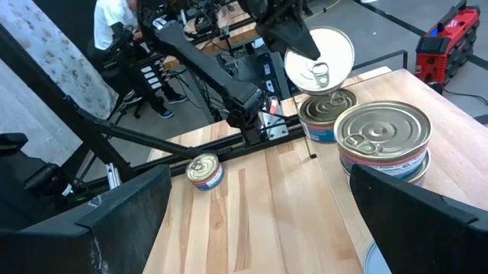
(1) Reading the photo left to right like a line of English text, do you come to the lid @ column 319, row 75 before or after the photo's centre?
Solution: after
(2) Which side edge of the image is the lid not close to, left or right?
Solution: left
